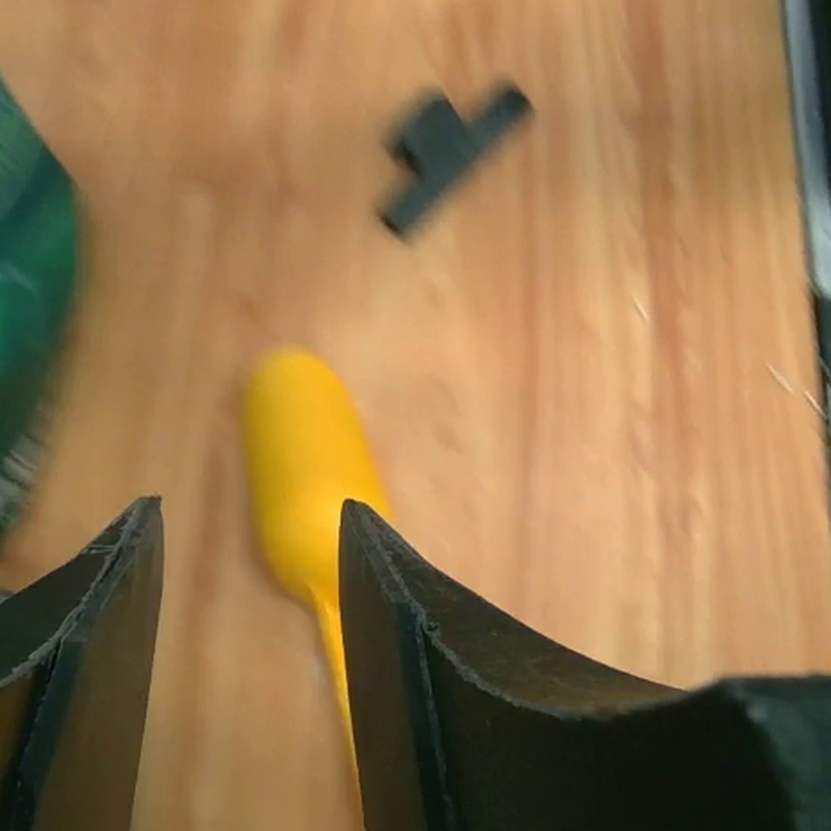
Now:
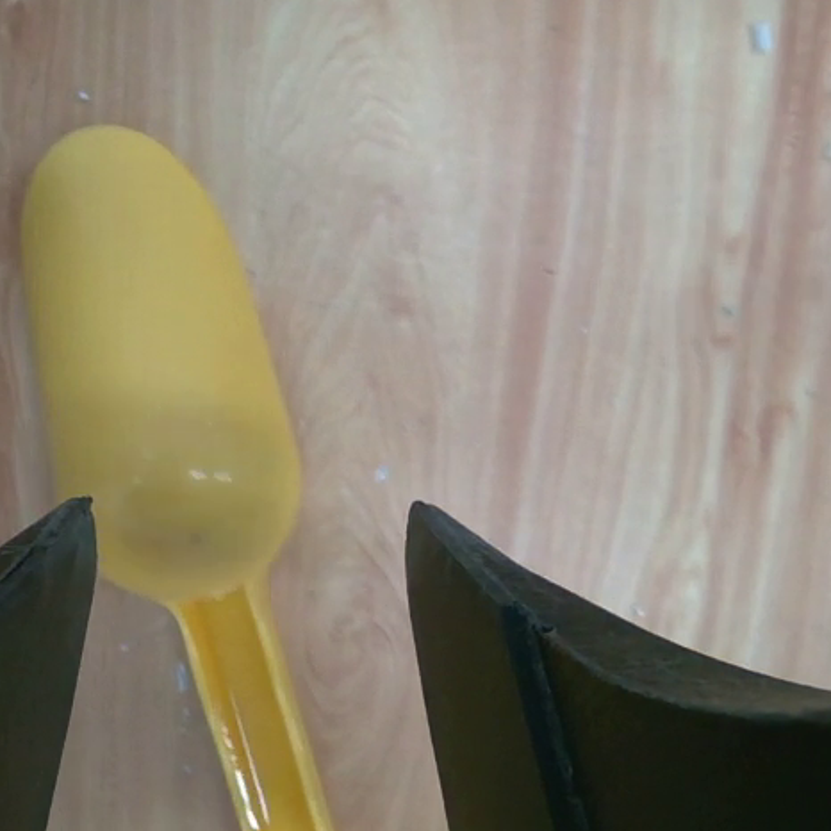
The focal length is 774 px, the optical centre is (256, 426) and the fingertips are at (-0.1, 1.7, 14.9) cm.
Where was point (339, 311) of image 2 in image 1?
[414, 444]
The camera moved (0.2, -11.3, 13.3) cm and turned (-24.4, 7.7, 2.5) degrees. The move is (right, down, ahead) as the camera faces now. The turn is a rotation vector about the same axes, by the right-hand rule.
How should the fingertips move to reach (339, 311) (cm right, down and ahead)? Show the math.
Same point in image 1: (414, 444)
Lens distortion: small
Corrected for the turn = (414, 444) rotated by (24.4, -7.7, -2.5) degrees = (308, 94)
Parallax in y = 94 − 311 = -217 px
Pixels from centre = 94 − 426 = -332 px
Depth = (focal length × move down − pixels from centre × move ahead) / parallax = (774 × (-11.3) − (-332) × 13.3) / (-217) = (-8746.2 − (-4415.6)) / (-217) = -4330.6 / (-217) = 20.0 cm
Right of the camera = (x − centre x) × depth / focal length = (339 − 256) × 20.0 / 774 = 2.1 cm
Down from the camera = (y − centre y) × depth / focal length = (311 − 426) × 20.0 / 774 = -3.0 cm
Offset = (right, down, depth) − fingertips = (2.1, -3.0, 20.0) − (-0.1, 1.7, 14.9) = (2.2, -4.7, 5.1) cm
Would the fingertips close on that exact spot? no
